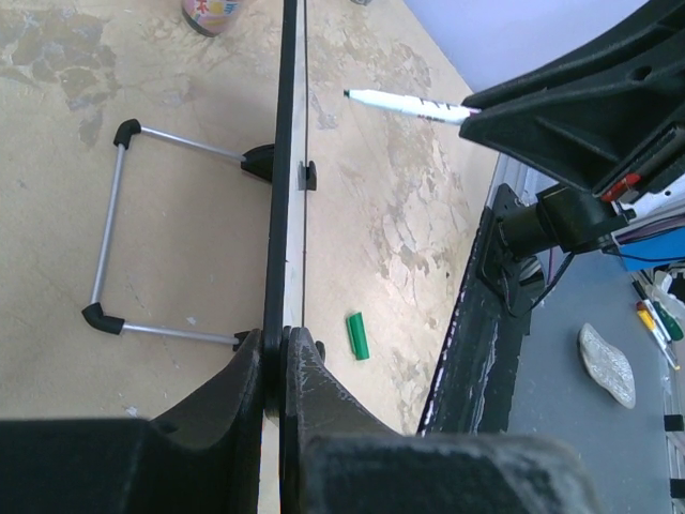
[INFO] the point at (650,130) depth estimate: 9 inches
[INFO] viewer distance to the point at (649,216): 32 inches
[INFO] distance from camera to the point at (404,146): 23 inches
[INFO] the point at (634,196) depth estimate: 10 inches
[INFO] the point at (650,130) to the point at (404,146) dist: 14 inches
[INFO] foreground pick, the point at (260,25) vs the point at (110,110): the point at (110,110)
[INFO] the point at (622,348) depth from viewpoint: 32 inches
